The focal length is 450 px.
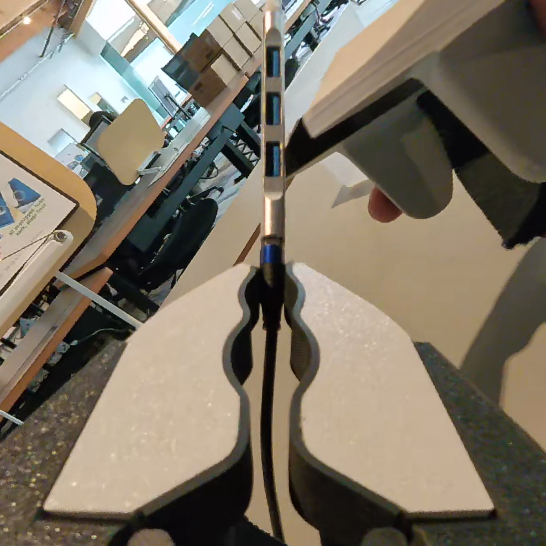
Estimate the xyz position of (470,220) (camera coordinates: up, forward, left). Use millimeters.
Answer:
(31, 283, -124)

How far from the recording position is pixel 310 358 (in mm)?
91

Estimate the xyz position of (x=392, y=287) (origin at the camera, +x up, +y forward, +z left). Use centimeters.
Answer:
(-1.2, 29.2, -7.8)

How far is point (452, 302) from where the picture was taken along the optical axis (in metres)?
0.245

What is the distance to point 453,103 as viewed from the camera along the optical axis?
0.117 m

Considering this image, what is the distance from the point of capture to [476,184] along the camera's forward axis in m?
0.172

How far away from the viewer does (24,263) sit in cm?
44.6

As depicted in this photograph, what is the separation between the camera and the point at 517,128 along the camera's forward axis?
0.118 m

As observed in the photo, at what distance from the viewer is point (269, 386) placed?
0.455ft

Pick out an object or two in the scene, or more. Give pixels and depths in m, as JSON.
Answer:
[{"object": "black plug", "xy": [270, 260], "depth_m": 0.130}, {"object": "hub", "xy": [273, 146], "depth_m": 0.143}]

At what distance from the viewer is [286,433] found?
266 millimetres
